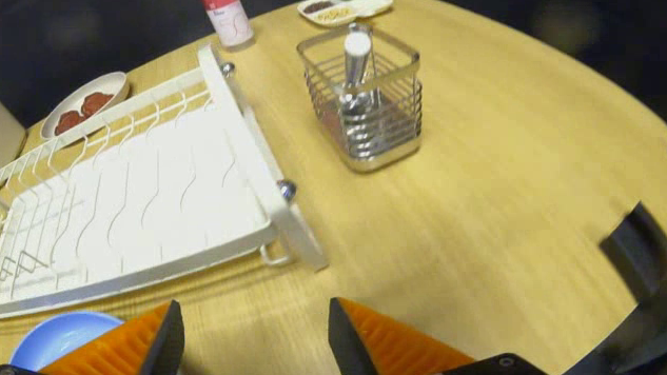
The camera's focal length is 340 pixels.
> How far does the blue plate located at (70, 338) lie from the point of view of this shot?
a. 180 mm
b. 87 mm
a. 180 mm
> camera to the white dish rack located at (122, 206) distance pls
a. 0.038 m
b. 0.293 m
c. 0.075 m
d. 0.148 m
b. 0.293 m
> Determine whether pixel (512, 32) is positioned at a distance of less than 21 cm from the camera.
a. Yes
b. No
b. No
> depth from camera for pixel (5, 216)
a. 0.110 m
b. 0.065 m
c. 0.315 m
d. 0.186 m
c. 0.315 m
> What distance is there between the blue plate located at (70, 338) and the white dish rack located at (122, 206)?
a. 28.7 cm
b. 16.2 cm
b. 16.2 cm
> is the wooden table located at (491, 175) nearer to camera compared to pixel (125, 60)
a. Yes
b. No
a. Yes
